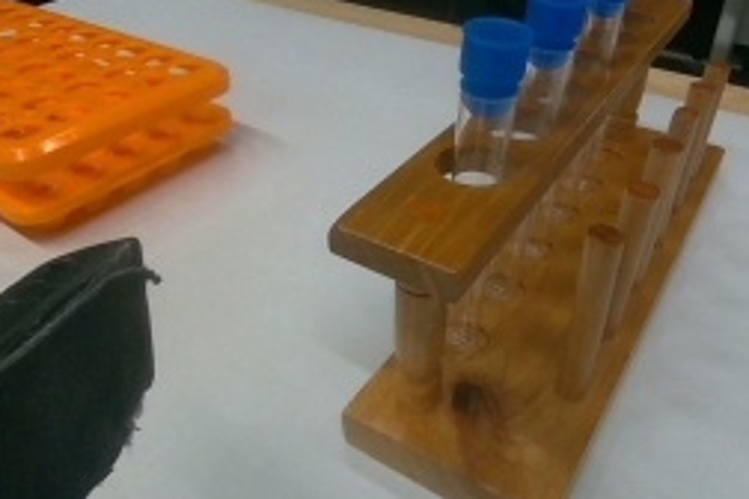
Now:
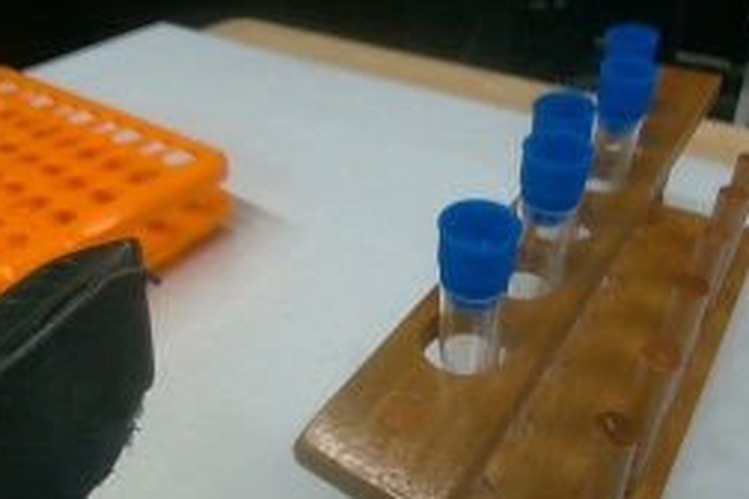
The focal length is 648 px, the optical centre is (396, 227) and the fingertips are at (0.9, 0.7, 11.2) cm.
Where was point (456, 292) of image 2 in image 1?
[474, 93]
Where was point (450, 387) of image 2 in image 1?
[463, 193]
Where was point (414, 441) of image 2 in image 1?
[436, 224]
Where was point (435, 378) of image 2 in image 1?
[450, 188]
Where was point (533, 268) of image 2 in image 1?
[528, 126]
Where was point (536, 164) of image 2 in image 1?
[542, 3]
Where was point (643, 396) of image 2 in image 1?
[628, 221]
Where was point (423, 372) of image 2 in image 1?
[439, 183]
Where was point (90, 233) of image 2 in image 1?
[99, 128]
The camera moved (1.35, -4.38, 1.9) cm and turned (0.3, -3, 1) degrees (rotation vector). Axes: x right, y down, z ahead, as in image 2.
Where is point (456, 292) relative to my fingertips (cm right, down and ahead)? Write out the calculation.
Same point in image 1: (474, 93)
Lens distortion: small
Corrected for the turn = (474, 93) rotated by (-0.3, 3, -1) degrees = (506, 94)
Parallax in y = 94 - 292 = -198 px
Pixels from centre = 94 - 227 = -133 px
Depth = (focal length * move down - pixels from centre * move ahead) / parallax = (648 * (-4.38) - (-133) * 1.9) / (-198) = (-2838.24 - (-252.7)) / (-198) = -2585.54 / (-198) = 13.1 cm
Right of the camera = (x - centre x) * depth / focal length = (456 - 396) * 13.1 / 648 = 1.2 cm
Down from the camera = (y - centre y) * depth / focal length = (292 - 227) * 13.1 / 648 = 1.3 cm
From the fingertips = (right, down, depth) - fingertips = (1.2, 1.3, 13.1) - (0.9, 0.7, 11.2) = (0.3, 0.6, 1.9) cm
If I closed now, would that point be between the fingertips? no
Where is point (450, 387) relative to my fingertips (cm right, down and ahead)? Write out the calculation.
Same point in image 1: (463, 193)
Lens distortion: small
Corrected for the turn = (463, 193) rotated by (-0.3, 3, -1) degrees = (497, 195)
Parallax in y = 195 - 387 = -192 px
Pixels from centre = 195 - 227 = -32 px
Depth = (focal length * move down - pixels from centre * move ahead) / parallax = (648 * (-4.38) - (-32) * 1.9) / (-192) = (-2838.24 - (-60.8)) / (-192) = -2777.44 / (-192) = 14.5 cm
Right of the camera = (x - centre x) * depth / focal length = (450 - 396) * 14.5 / 648 = 1.2 cm
Down from the camera = (y - centre y) * depth / focal length = (387 - 227) * 14.5 / 648 = 3.6 cm
From the fingertips = (right, down, depth) - fingertips = (1.2, 3.6, 14.5) - (0.9, 0.7, 11.2) = (0.3, 2.9, 3.3) cm
If I closed now, would that point be between the fingertips? no
